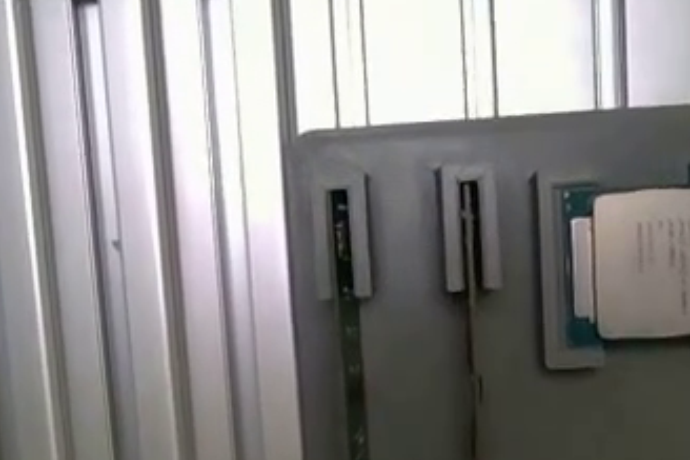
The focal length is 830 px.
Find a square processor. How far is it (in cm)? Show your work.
Pixel: (657, 244)
Opposite edges: (654, 190), (663, 337)
Size in pixels = sqrt((663 - 654)**2 + (337 - 190)**2) = 147 px
Actual size ~ 4.2 cm
Depth = focal length * actual size / size in pixels = 830 * 4.2 / 147 = 23.7 cm
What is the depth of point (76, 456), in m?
0.27
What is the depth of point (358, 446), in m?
0.25
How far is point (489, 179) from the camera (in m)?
0.22
